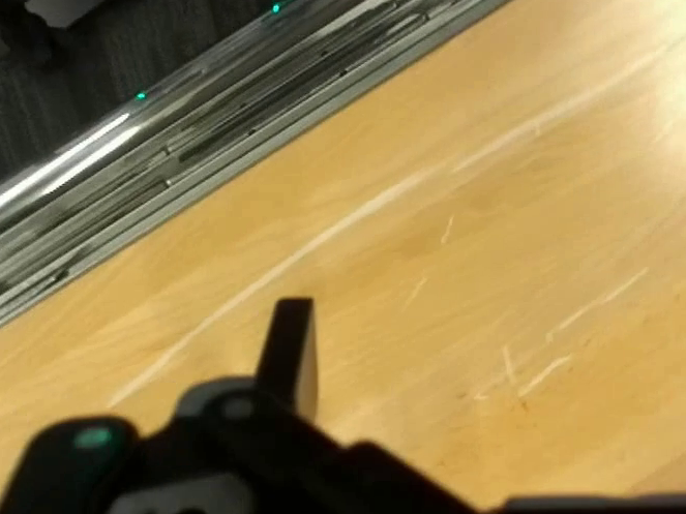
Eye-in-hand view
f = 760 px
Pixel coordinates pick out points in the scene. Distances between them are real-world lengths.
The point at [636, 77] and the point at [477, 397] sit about 8.8 inches from each other.
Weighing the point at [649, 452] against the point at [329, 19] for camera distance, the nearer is the point at [329, 19].
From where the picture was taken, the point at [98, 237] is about 18.1 inches away.
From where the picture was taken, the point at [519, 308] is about 18.6 inches away.
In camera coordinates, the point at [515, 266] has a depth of 18.2 inches.
